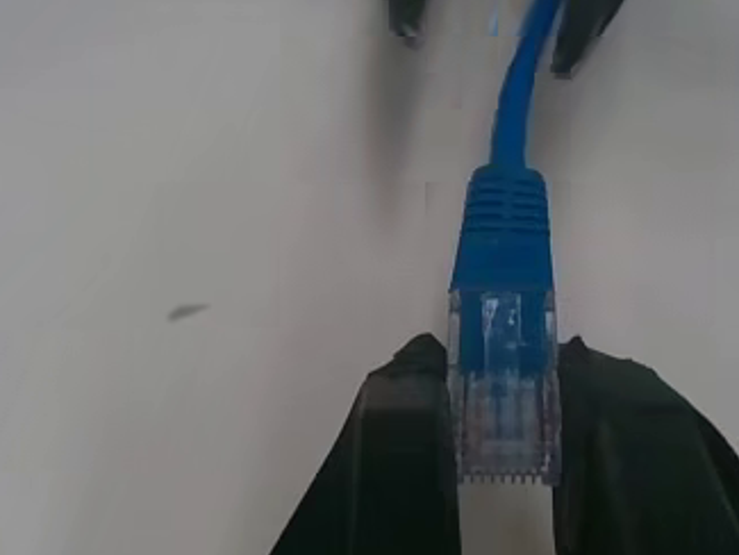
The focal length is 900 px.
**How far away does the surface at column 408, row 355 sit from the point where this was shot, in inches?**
Estimated at 3.7in.

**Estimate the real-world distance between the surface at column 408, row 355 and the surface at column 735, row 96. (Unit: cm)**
Somewhere around 10.4cm.

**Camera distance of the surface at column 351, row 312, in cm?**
14.9cm.

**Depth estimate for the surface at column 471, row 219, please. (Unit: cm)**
10.4cm, roughly.

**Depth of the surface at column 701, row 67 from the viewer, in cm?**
I'd say 17.0cm.

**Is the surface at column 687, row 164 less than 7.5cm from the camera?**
No

